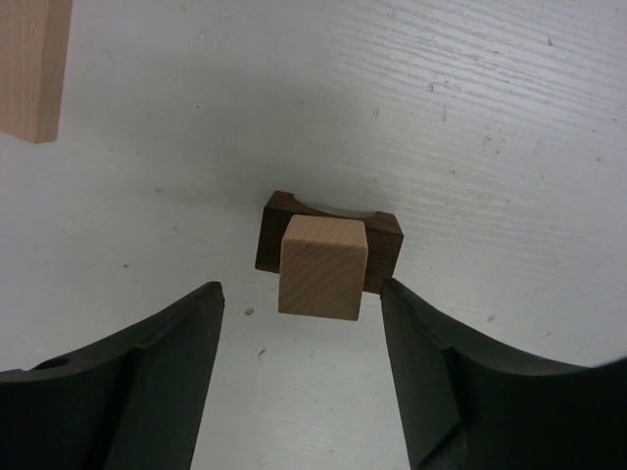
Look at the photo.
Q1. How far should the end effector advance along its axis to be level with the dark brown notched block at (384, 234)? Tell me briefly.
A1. Roughly 0.9 inches ahead of the tips.

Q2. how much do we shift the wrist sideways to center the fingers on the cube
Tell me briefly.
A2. My estimate is 0.3 inches right.

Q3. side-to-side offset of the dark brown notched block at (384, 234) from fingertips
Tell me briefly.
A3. Something like 1.3 inches right.

